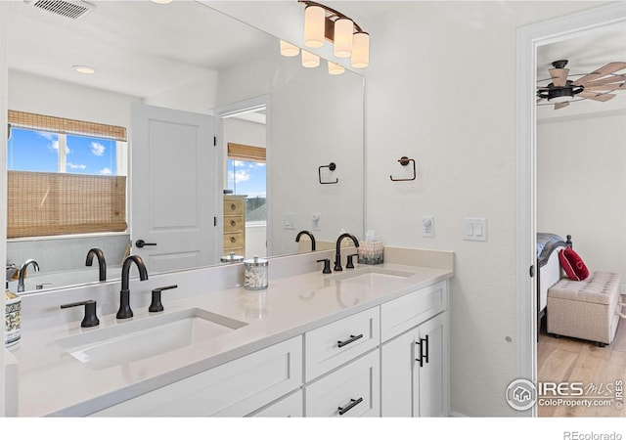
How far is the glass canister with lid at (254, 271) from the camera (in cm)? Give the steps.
Opposite edges: (255, 256), (255, 290)
Real span ≈ 14.8 cm
Span in pixels = 290 - 256 = 34 px
Focal length ≈ 400 px
Depth = focal length × real span / span in pixels = 400 × 14.8 / 34 = 174.1 cm
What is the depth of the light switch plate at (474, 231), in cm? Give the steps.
Opposite edges: (462, 230), (486, 230)
Real span ≈ 12.6 cm
Span in pixels = 486 - 462 = 24 px
Depth = focal length × real span / span in pixels = 400 × 12.6 / 24 = 210.0 cm
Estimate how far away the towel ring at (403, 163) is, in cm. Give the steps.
Opposite edges: (389, 176), (416, 176)
Real span ≈ 15.6 cm
Span in pixels = 416 - 389 = 27 px
Depth = focal length × real span / span in pixels = 400 × 15.6 / 27 = 231.1 cm
